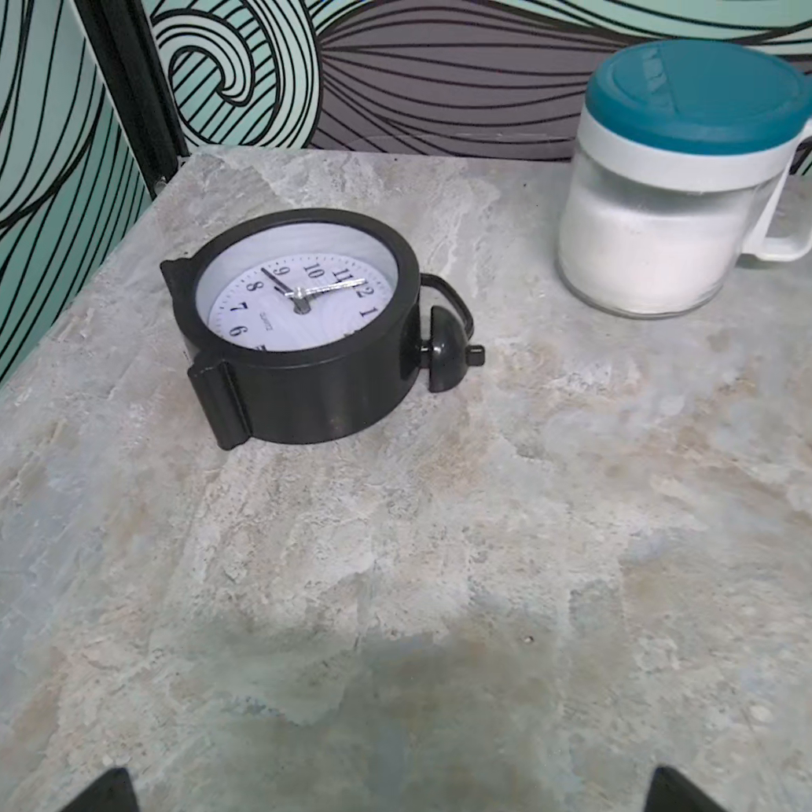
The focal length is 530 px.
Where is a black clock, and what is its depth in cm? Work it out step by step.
Position in the image: (294, 299)
Edge pixels: (189, 376), (422, 272)
Span in the image = √((422 − 189)² + (376 − 272)²) = 255 px
Actual span ≈ 10.3 cm
Depth = focal length × actual span ÷ span in the image = 530 × 10.3 ÷ 255 = 21.4 cm
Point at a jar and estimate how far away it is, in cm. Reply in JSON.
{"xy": [697, 115], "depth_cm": 20.0}
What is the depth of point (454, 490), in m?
0.21
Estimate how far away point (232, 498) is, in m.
0.21
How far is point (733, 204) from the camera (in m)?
0.22
